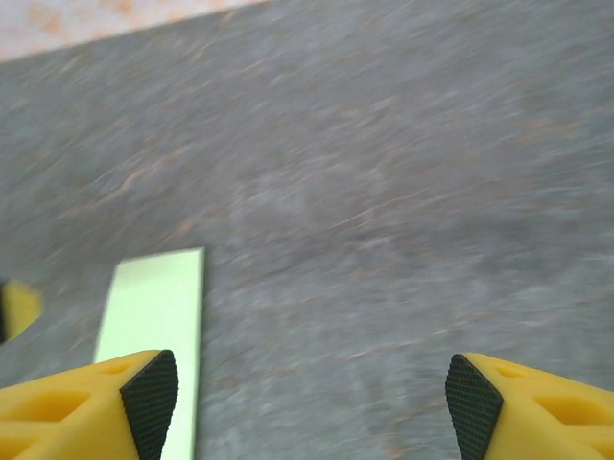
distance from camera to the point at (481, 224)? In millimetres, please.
Around 320 millimetres.
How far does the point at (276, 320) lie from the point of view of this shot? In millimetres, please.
Around 335 millimetres.
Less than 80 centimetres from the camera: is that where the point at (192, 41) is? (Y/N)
Y.
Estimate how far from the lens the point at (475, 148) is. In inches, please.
Around 13.8 inches.
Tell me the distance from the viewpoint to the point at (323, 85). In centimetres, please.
Around 42.9 centimetres.
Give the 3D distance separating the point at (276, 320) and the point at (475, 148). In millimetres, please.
Around 243 millimetres.
